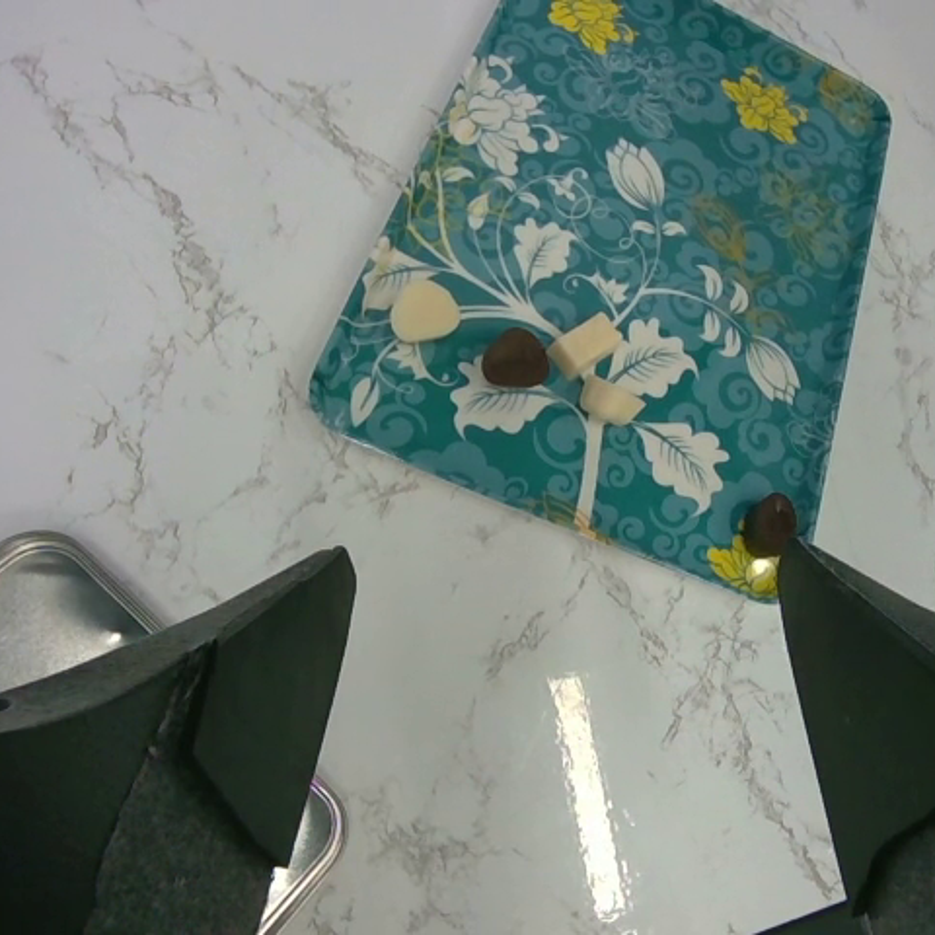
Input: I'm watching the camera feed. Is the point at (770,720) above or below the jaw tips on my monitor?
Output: below
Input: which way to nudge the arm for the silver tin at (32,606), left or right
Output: left
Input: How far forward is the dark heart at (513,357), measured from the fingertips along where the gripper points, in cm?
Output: 19.8 cm
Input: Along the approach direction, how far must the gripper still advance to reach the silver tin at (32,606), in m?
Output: 0.071 m
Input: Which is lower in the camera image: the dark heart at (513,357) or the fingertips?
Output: the fingertips
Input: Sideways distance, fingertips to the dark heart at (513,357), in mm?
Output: left 25 mm
